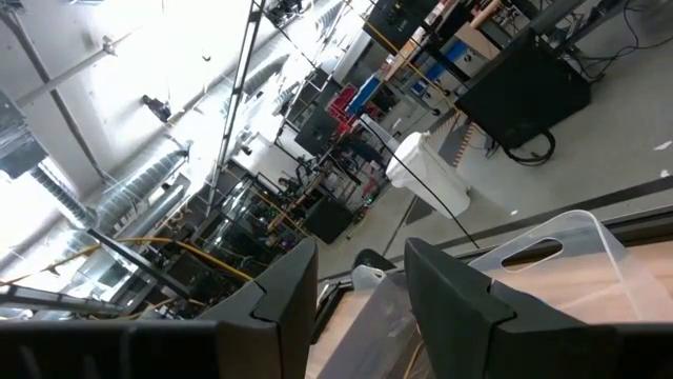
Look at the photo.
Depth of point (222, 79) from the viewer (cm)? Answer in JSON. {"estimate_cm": 473.9}
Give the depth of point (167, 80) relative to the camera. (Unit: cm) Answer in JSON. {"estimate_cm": 383.9}
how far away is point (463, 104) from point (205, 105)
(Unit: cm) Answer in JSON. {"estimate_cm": 360.6}
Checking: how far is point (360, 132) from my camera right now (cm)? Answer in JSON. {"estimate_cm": 513.5}
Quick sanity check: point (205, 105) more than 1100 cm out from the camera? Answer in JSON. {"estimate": false}
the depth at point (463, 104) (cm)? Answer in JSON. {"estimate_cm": 230.2}
